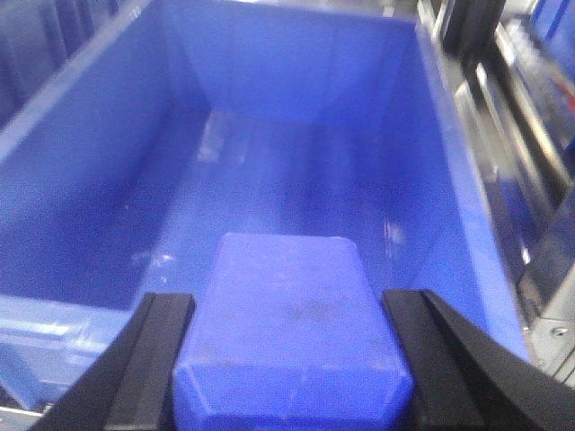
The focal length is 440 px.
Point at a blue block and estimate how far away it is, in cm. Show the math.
Position in the image: (290, 347)
Opposite edges: (189, 332), (392, 332)
Size in the image = 392 − 189 = 203 px
Real size ≈ 3.8 cm
Depth = focal length × real size ÷ size in the image = 440 × 3.8 ÷ 203 = 8.2 cm
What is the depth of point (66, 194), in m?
0.40
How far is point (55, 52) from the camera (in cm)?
58.4
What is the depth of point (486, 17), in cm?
85.5
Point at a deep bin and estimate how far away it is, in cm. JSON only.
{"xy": [208, 118], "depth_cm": 64.6}
